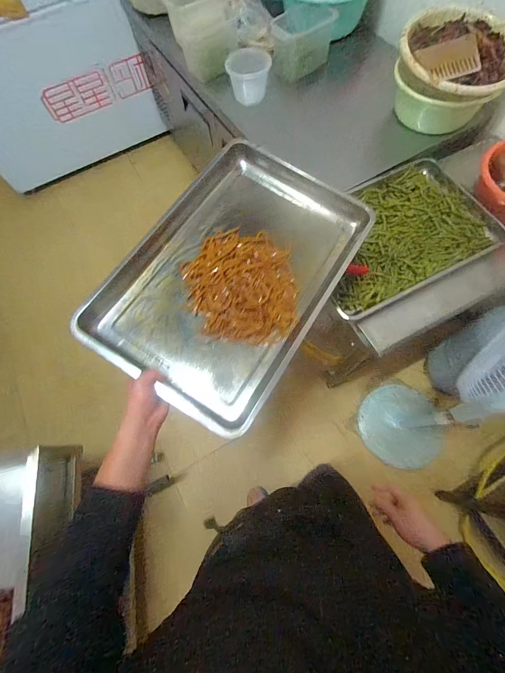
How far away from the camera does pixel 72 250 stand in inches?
69.93

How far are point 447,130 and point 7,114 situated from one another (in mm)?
1809

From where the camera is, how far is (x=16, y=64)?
47.97 inches

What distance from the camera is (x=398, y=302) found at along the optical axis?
0.803 m

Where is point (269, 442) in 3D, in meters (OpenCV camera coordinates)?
(0.081, 0.519, 1.400)

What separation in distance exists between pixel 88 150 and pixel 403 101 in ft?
5.208

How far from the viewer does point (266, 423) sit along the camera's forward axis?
4.632ft

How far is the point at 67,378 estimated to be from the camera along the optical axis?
1.372 m

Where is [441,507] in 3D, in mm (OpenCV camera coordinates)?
(788, 712, 1189)

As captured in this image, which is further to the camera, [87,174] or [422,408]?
[87,174]

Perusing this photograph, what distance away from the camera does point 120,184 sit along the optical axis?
72.21 inches

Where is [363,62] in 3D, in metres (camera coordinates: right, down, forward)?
(0.424, -1.051, 1.095)

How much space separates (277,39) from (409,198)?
2.319 ft

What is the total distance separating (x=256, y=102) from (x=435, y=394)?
4.718 ft

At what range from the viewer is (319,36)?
981 millimetres

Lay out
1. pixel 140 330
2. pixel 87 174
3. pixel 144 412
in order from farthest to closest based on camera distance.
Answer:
pixel 87 174 → pixel 140 330 → pixel 144 412

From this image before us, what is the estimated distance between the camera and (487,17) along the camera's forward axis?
2.691ft

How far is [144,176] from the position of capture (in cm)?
188.7

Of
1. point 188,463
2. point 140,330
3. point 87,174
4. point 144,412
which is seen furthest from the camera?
point 87,174

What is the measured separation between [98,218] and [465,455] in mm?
2460

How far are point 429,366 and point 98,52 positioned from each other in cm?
213.1

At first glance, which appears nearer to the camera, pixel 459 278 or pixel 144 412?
pixel 144 412

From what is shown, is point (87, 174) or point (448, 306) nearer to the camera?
point (448, 306)
